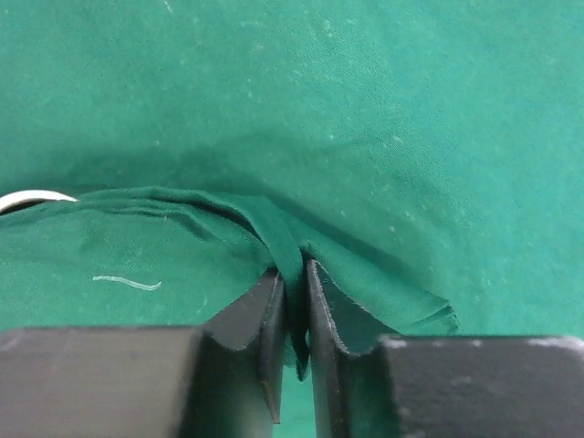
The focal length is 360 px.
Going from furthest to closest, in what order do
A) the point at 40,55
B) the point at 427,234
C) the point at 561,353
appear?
the point at 427,234
the point at 40,55
the point at 561,353

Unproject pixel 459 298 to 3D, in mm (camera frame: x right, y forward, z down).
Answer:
(104, 232, 48)

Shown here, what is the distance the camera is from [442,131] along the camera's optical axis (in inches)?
7.64

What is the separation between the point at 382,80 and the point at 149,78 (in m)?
0.116

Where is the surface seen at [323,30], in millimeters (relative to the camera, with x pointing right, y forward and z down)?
(12, 172, -94)

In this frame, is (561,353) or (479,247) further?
(479,247)

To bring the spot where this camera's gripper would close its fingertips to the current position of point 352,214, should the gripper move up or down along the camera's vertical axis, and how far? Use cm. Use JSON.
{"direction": "up", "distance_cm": 2.4}

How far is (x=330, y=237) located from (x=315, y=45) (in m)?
0.102

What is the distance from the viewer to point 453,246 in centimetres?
21.9

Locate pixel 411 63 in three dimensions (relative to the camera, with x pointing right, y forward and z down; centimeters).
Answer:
(5.7, 18.1, -8.2)

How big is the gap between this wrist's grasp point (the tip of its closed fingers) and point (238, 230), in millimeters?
48

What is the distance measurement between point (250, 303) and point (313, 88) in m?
0.125

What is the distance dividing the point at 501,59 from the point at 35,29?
226mm

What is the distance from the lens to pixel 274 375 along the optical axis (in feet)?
0.305

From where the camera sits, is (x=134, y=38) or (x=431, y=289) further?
(x=431, y=289)

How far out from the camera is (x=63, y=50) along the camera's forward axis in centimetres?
16.4

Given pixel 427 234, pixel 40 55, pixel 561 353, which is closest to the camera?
pixel 561 353

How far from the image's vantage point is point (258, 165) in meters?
0.191

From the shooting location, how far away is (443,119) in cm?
19.2

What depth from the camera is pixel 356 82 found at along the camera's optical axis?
182 mm

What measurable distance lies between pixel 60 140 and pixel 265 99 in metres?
0.105

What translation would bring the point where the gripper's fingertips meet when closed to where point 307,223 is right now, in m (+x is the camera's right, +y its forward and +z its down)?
(0.006, 0.054, -0.019)

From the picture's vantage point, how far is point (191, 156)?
0.186m

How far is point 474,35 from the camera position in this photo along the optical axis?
7.04 inches

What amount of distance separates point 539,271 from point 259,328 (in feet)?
0.739

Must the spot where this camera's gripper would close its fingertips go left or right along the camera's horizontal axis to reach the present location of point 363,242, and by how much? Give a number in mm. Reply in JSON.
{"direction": "right", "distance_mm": 39}

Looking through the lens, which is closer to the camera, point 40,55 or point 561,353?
point 561,353
